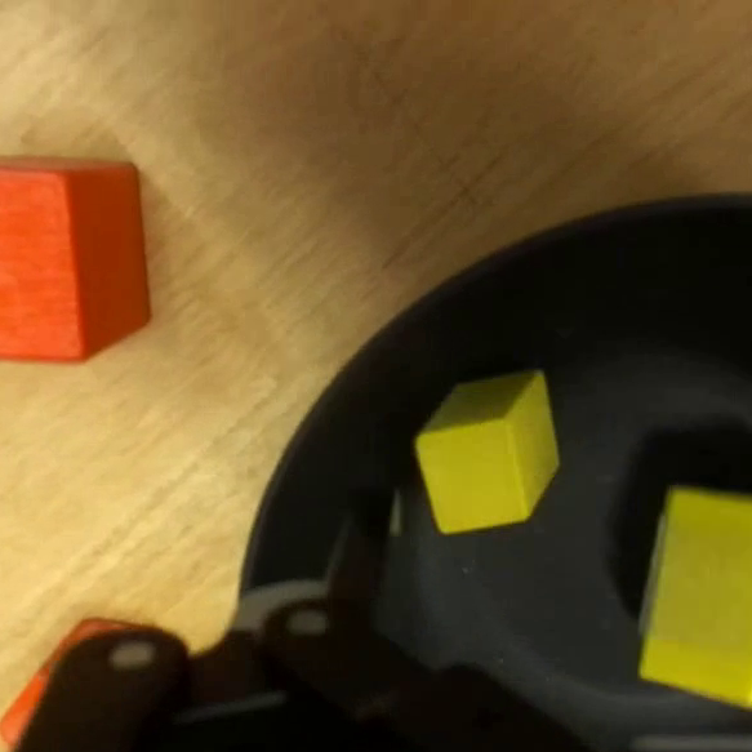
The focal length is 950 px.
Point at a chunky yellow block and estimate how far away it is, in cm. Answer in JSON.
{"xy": [737, 601], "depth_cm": 19.5}
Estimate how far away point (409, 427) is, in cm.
20.1
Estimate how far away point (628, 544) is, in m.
0.23
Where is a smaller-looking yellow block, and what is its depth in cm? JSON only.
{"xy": [488, 453], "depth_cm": 18.8}
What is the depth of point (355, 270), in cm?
21.7
